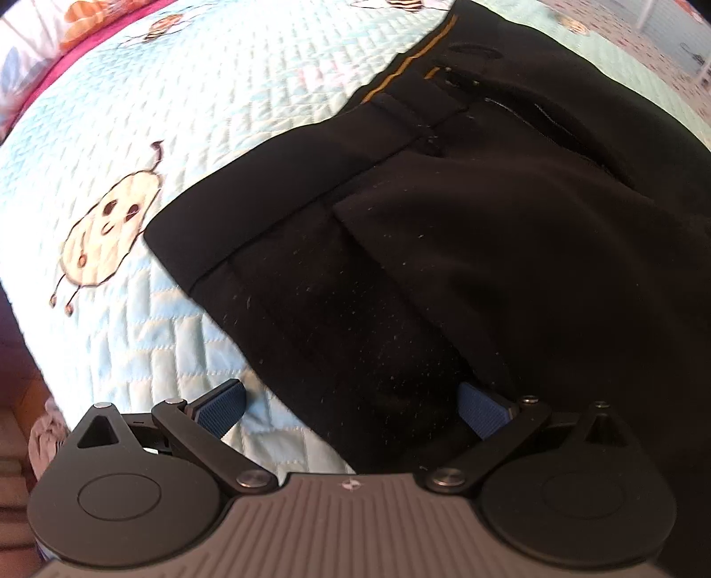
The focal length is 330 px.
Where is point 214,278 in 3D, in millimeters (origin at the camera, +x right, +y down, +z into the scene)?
(-57, -10, 131)

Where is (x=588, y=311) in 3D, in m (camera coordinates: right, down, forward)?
(0.108, 0.004, 0.120)

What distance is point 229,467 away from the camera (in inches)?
2.52

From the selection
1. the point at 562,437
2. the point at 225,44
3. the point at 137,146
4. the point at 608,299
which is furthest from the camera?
the point at 225,44

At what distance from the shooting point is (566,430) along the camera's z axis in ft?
0.25

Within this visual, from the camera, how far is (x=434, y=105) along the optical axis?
16.4cm

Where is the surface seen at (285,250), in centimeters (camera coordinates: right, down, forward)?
(-2.7, -2.2, 13.5)

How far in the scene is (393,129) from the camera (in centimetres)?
15.6

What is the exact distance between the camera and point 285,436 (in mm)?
142

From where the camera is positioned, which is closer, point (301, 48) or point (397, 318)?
point (397, 318)

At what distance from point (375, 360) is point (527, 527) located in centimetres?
9.4

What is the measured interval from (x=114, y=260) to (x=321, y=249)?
155mm

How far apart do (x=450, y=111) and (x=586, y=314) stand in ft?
0.44

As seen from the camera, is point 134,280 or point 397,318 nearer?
point 397,318

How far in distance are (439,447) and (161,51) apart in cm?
48.4

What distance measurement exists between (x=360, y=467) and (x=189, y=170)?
21.2cm

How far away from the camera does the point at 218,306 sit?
13.0 cm

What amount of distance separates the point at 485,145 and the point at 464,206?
0.06 metres

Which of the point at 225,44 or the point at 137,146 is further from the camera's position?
the point at 225,44

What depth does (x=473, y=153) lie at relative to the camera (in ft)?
0.51

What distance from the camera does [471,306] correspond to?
12.8cm

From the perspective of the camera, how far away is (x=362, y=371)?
0.13 m

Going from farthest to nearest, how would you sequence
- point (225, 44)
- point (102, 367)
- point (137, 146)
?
point (225, 44) → point (137, 146) → point (102, 367)
